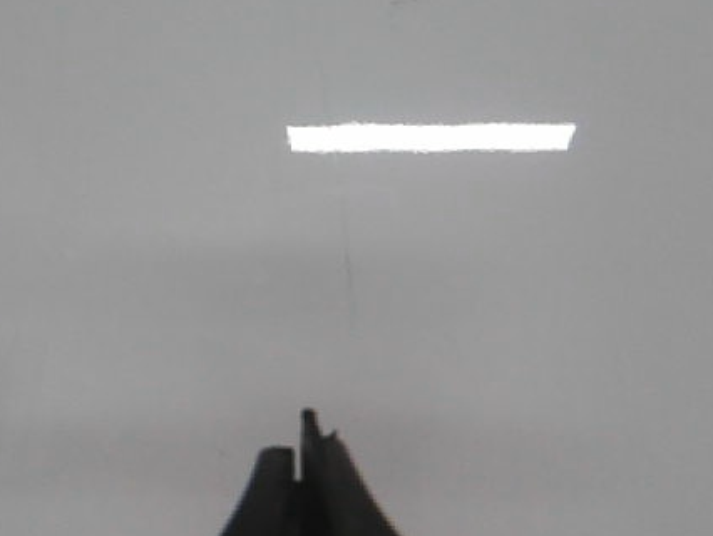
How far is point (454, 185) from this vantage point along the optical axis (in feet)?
1.01

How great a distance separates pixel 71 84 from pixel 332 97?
98 mm

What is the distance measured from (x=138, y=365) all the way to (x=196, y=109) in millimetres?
101

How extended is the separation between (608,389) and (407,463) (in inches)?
3.15

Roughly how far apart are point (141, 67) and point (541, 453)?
0.21 metres

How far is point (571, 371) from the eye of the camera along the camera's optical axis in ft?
1.04

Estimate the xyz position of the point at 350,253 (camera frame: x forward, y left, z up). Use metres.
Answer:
(0.310, 0.002, 0.005)

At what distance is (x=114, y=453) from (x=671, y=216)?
229 millimetres

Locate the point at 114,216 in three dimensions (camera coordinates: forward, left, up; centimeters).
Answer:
(30.8, 9.2, 1.9)

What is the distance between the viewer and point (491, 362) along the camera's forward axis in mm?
315

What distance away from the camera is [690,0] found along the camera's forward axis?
0.30 m

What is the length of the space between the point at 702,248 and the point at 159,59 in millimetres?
210

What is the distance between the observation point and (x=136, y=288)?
1.022 feet

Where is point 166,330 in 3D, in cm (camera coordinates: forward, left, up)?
(31.4, 7.3, -2.4)

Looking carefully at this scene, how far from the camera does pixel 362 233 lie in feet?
1.01

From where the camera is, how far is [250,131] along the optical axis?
0.30m

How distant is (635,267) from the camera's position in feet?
1.02

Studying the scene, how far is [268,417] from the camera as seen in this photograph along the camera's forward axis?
1.045 feet
